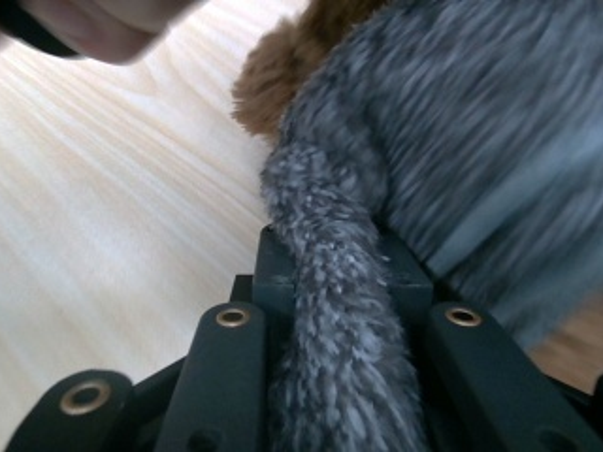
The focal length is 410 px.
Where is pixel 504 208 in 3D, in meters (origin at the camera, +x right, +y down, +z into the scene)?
(0.041, -0.004, 0.084)

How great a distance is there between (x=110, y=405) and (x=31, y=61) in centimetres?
24.6

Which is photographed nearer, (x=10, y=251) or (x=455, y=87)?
(x=455, y=87)

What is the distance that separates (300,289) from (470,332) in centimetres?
3.0

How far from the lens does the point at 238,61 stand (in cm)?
20.9

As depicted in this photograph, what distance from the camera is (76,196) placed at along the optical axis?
0.639 ft

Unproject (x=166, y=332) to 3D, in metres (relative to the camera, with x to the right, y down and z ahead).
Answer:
(-0.056, 0.044, 0.168)

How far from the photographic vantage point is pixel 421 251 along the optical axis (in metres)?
0.093

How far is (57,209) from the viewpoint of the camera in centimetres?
19.4

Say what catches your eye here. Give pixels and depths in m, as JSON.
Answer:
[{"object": "grey furry strip", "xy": [336, 311], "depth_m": 0.071}]

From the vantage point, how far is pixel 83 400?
0.059 metres

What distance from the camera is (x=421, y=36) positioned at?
89 millimetres

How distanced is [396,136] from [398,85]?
11mm

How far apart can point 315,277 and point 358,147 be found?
0.035 m

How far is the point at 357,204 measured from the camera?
0.092 meters

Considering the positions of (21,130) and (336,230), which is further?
(21,130)

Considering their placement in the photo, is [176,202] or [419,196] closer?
[419,196]

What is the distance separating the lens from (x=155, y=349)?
0.547 feet
